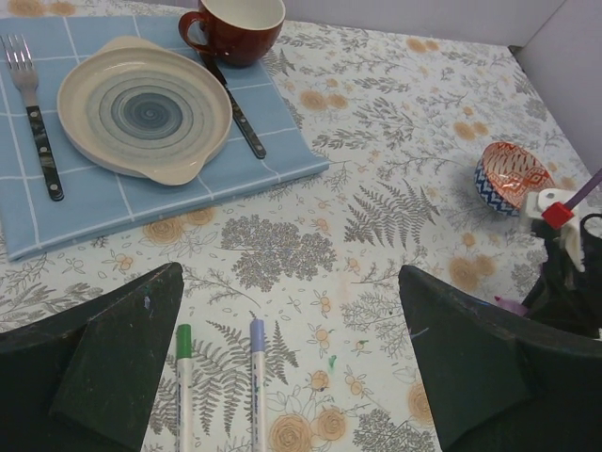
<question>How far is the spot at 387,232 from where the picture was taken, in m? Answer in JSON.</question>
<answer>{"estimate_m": 0.462}</answer>
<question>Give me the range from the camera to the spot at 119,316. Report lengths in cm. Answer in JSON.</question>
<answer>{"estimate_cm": 9.7}</answer>
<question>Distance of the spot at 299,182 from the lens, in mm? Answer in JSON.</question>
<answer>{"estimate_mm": 459}</answer>
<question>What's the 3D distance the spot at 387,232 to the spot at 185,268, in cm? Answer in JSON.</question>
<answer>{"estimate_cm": 24.6}</answer>
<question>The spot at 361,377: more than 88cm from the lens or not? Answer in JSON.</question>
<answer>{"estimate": false}</answer>
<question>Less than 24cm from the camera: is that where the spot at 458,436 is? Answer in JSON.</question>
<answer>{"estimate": true}</answer>
